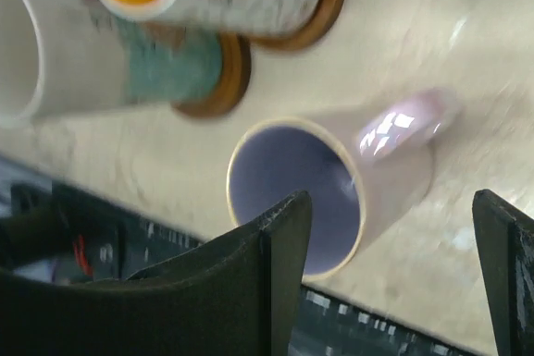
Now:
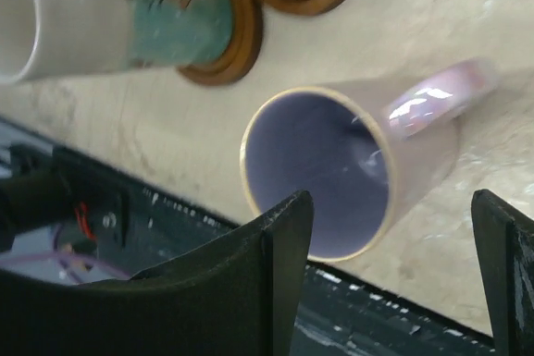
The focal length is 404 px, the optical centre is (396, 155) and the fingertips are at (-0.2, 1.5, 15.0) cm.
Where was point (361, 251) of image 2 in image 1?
[342, 264]
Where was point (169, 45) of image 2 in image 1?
[163, 82]
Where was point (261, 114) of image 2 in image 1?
[243, 143]
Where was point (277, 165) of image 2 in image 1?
[261, 192]
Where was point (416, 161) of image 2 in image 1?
[390, 182]
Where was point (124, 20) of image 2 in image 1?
[121, 64]
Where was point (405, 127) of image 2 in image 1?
[374, 150]
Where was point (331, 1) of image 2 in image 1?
[312, 40]
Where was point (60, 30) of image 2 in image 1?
[61, 74]
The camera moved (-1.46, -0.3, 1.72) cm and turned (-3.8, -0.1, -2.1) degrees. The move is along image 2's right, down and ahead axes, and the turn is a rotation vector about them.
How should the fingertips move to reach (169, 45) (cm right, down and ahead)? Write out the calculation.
In image 1: (163, 82)
Lens distortion: small
Without the rotation = (163, 82) rotated by (3.8, 0.1, 2.1) degrees = (164, 45)
Parallax in x = 164 − 169 = -5 px, too small to triangulate
Estimated depth ≈ 27.1 cm
Right of the camera ≈ -15.4 cm
Down from the camera ≈ -7.5 cm
Offset = (right, down, depth) − fingertips = (-15.4, -7.5, 27.1) − (-0.2, 1.5, 15.0) = (-15.2, -9.0, 12.1) cm
Between the fingers? no
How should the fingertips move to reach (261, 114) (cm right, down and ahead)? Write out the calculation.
In image 1: (243, 143)
Lens distortion: small
Without the rotation = (243, 143) rotated by (3.8, 0.1, 2.1) degrees = (244, 110)
Parallax in x = 244 − 261 = -17 px
Pixels from centre = 244 − 396 = -152 px
Depth = (focal length × move right − pixels from centre × move ahead) / parallax = (404 × (-1.46) − (-152) × 1.72) / (-17) = (-589.84 − (-261.44)) / (-17) = -328.4 / (-17) = 19.3 cm
Right of the camera = (x − centre x) × depth / focal length = (261 − 396) × 19.3 / 404 = -6.4 cm
Down from the camera = (y − centre y) × depth / focal length = (114 − 155) × 19.3 / 404 = -2.0 cm
Offset = (right, down, depth) − fingertips = (-6.4, -2.0, 19.3) − (-0.2, 1.5, 15.0) = (-6.2, -3.5, 4.3) cm
Between the fingers? no
